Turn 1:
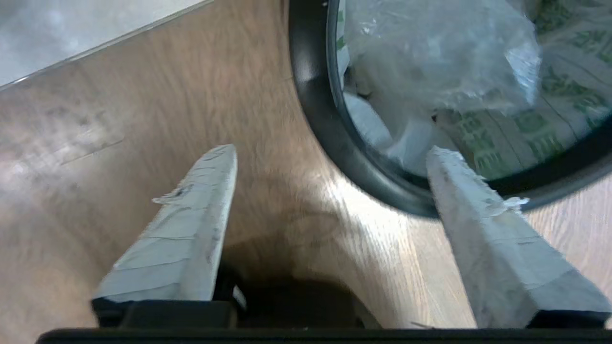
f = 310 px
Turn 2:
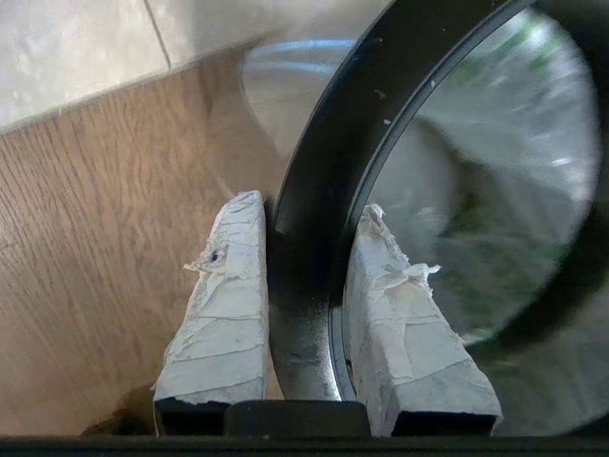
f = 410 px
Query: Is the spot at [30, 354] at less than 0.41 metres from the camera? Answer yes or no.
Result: no
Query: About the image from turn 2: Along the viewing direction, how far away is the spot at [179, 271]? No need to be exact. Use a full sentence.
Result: The estimated depth of the spot at [179, 271] from the camera is 0.54 metres.
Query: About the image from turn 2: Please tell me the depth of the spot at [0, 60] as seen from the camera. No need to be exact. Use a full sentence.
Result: The spot at [0, 60] sits 0.44 metres from the camera.
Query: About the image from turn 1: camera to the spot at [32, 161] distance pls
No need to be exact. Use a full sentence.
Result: Looking through the camera, the spot at [32, 161] is about 0.51 metres away.
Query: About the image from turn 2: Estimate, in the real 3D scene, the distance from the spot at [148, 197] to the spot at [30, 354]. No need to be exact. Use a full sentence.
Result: The estimated distance from the spot at [30, 354] to the spot at [148, 197] is 0.29 metres.
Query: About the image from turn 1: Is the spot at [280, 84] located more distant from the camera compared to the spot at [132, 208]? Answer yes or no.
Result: no
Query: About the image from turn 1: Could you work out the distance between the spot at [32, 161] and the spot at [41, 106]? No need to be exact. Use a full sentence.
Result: Taking depth into account, the spot at [32, 161] and the spot at [41, 106] are 0.10 metres apart.
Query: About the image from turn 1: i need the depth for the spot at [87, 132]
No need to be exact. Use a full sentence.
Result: The distance between the lens and the spot at [87, 132] is 0.49 metres.
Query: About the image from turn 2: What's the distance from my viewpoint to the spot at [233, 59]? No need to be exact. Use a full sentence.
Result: The spot at [233, 59] sits 0.48 metres from the camera.
